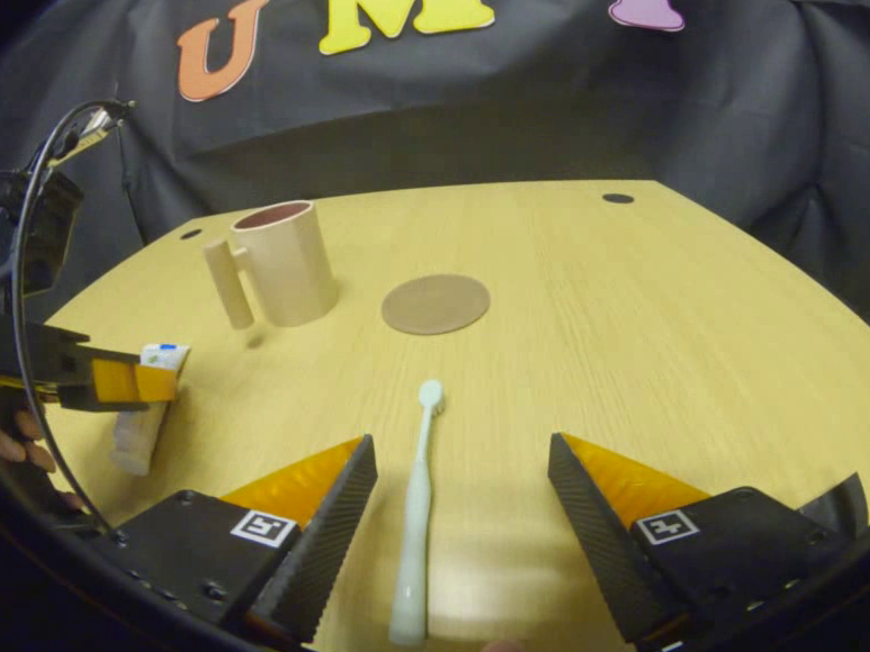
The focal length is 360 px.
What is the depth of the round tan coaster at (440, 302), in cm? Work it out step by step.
True span: about 9.0 cm
Edges: (381, 313), (489, 295)
Span in pixels = sqrt((489 - 381)^2 + (313 - 295)^2) = 109 px
Distance from the camera = focal length * true span / span in pixels = 360 * 9.0 / 109 = 29.7 cm
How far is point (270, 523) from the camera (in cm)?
6.5
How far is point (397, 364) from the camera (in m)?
0.230
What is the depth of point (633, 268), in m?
0.318
